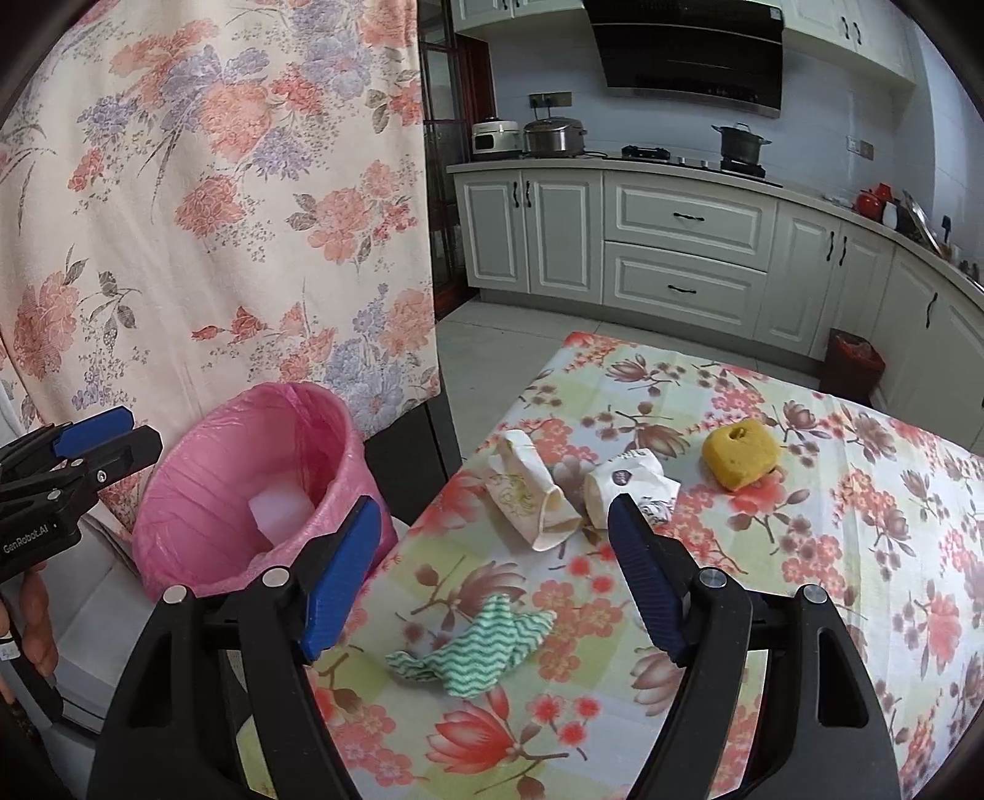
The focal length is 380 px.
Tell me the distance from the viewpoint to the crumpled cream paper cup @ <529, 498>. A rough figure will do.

Close to 0.27 meters.

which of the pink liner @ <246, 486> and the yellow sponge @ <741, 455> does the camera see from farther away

I think the pink liner.

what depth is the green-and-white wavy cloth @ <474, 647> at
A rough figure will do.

About 0.19 meters from the camera.

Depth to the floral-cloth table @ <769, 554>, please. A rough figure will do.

Roughly 0.22 meters.

